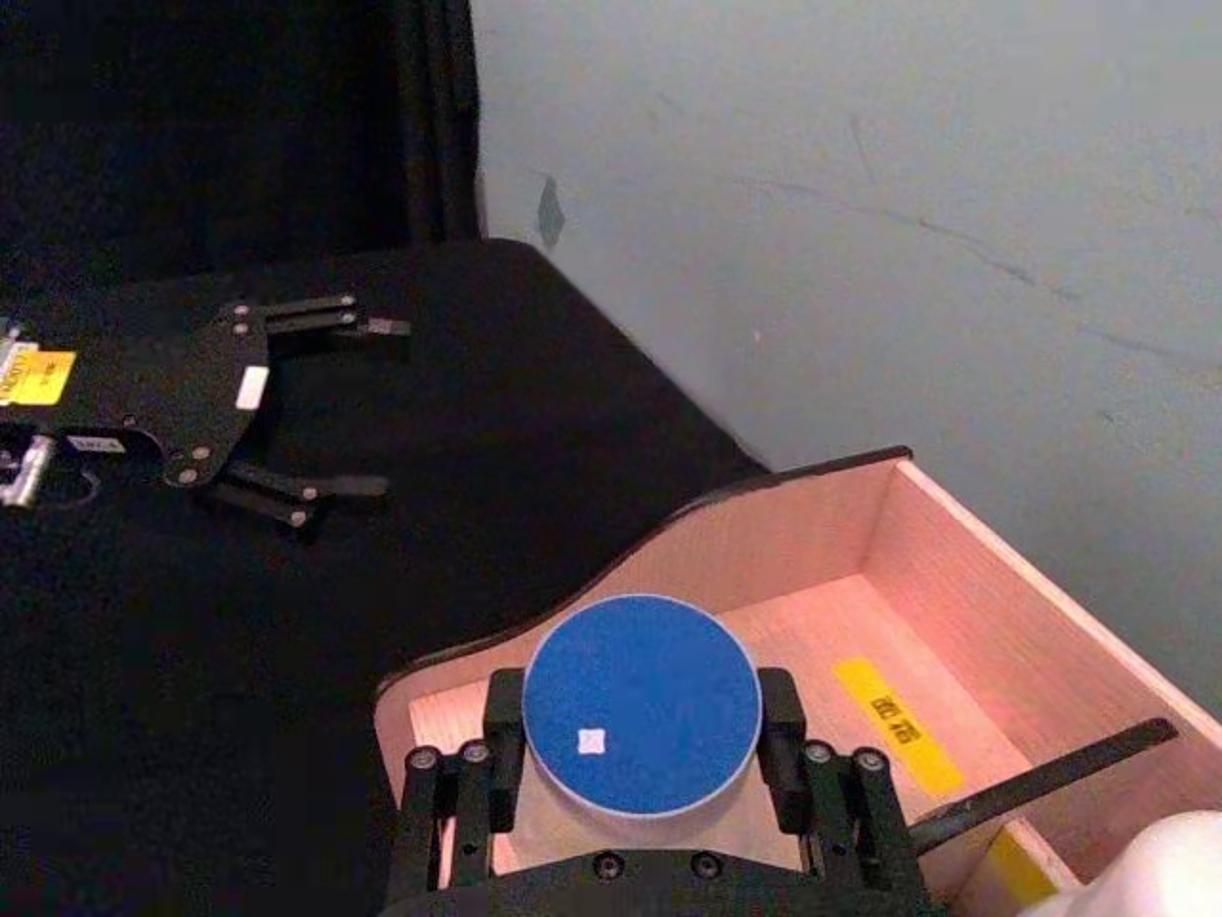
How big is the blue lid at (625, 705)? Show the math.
Real size: about 4.6 cm
Endpoints: (524, 705), (760, 705)
Size in the image = 760 - 524 = 236 px
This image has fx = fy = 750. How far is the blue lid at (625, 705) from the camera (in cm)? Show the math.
Depth = focal length * real size / size in the image = 750 * 4.6 / 236 = 14.6 cm
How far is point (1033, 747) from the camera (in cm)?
22.2
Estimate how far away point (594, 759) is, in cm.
14.0
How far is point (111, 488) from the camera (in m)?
0.44
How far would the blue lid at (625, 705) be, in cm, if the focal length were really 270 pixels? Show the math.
Depth = focal length * real size / size in the image = 270 * 4.6 / 236 = 5.3 cm
